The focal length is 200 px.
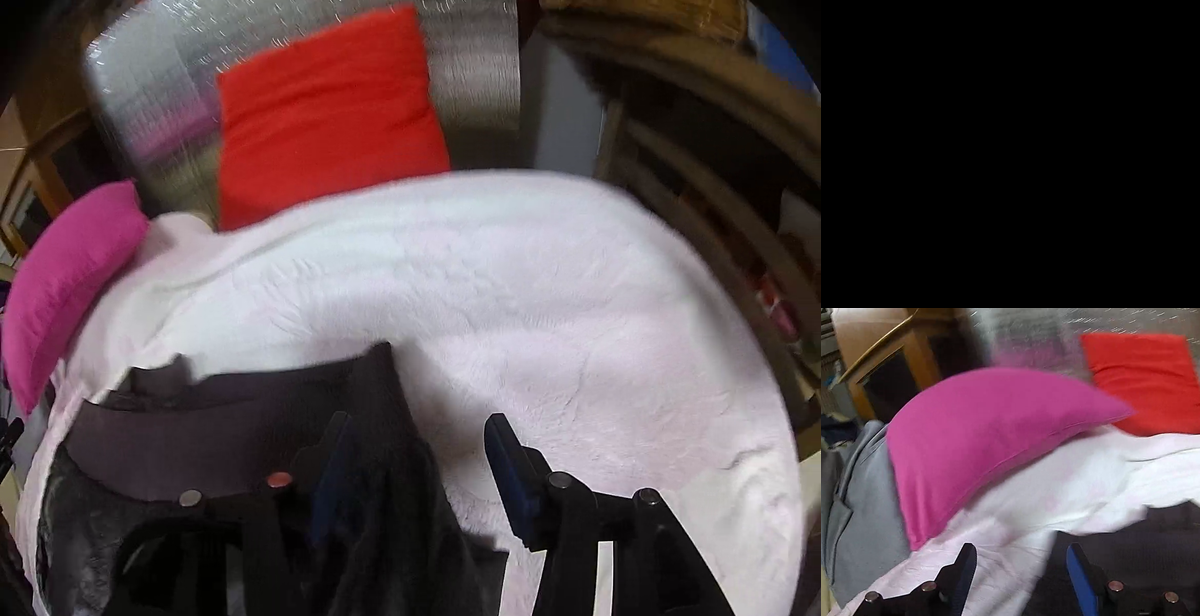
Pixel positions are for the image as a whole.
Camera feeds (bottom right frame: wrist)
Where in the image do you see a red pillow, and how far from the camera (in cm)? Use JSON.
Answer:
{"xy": [1148, 379], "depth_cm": 46.2}

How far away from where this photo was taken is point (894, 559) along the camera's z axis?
0.983 feet

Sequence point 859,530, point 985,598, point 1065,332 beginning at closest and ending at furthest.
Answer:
point 985,598 < point 859,530 < point 1065,332

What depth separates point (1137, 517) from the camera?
24.9 centimetres

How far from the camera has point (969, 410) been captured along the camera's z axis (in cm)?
26.2

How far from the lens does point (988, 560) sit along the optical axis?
0.860ft

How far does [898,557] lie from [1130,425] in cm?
61.6

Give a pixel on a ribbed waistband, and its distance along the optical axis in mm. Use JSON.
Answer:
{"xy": [1184, 553], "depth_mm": 153}

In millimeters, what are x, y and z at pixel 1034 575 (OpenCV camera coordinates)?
(29, 141, 221)

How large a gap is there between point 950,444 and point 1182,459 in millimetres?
439

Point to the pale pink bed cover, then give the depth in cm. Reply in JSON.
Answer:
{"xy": [1085, 481], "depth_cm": 31.2}

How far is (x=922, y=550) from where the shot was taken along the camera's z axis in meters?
0.318

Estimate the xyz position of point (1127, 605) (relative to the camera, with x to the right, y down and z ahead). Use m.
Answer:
(0.045, 0.052, 0.052)

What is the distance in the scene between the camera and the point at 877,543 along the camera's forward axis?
0.991ft

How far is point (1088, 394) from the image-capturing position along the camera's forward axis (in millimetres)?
295

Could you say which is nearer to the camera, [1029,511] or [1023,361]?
[1029,511]

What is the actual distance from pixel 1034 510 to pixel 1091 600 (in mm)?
259

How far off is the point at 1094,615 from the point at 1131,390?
23.25 inches

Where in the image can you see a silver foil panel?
[1053,320]

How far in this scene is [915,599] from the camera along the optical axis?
59 millimetres

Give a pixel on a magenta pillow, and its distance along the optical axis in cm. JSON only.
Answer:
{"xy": [981, 441], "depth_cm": 23.7}

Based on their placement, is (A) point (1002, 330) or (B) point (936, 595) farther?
(A) point (1002, 330)
